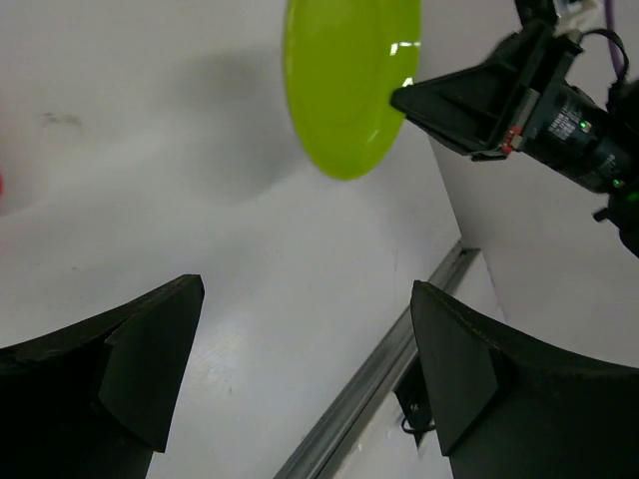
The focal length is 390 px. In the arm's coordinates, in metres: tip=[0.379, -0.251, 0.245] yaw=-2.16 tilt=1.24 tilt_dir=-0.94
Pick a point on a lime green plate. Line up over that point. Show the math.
Lime green plate: pixel (351, 50)
Going straight down, the gripper lands at: (109, 307)
Offset right in the picture ~ 0.069 m
Offset up in the picture ~ 0.160 m
Picture right, in the arm's axes = (cos(yaw), sin(yaw)) = (cos(-2.16), sin(-2.16)) = (-0.556, -0.831)
Picture up, in the arm's axes = (-sin(yaw), cos(yaw)) = (0.831, -0.556)
Move = offset right * picture right + offset up * picture up = 0.069 * (-0.556, -0.831) + 0.160 * (0.831, -0.556) = (0.095, -0.146) m
Target = tip + move = (0.379, -0.251) + (0.095, -0.146) = (0.474, -0.397) m
Length of the move = sqrt(0.095**2 + (-0.146)**2) = 0.174 m
Lined up to begin with (within 0.02 m)? 0.174 >= 0.02, so no
